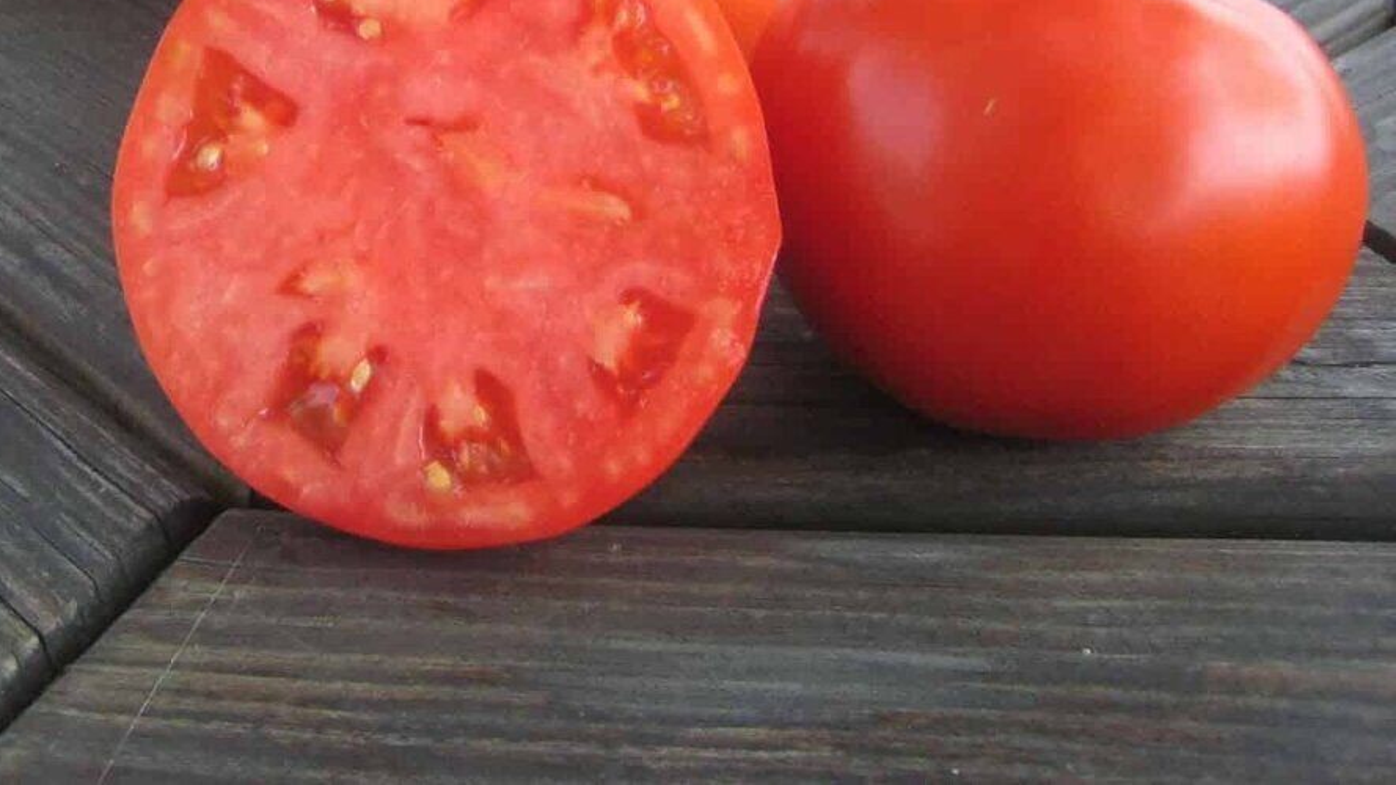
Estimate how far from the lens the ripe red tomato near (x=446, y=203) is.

36 cm

